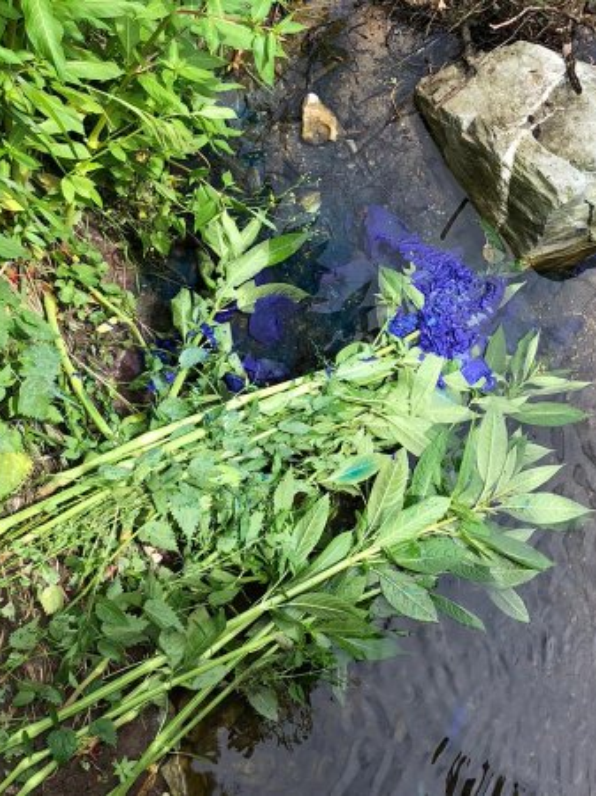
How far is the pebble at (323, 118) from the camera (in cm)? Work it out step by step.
Edge pixels: (312, 92), (312, 144)
Physical size ≈ 19.1 cm
Size in the image = 144 - 92 = 52 px
Focal length ≈ 910 px
Distance from the camera = focal length · physical size / size in the image = 910 · 19.1 / 52 = 334.2 cm
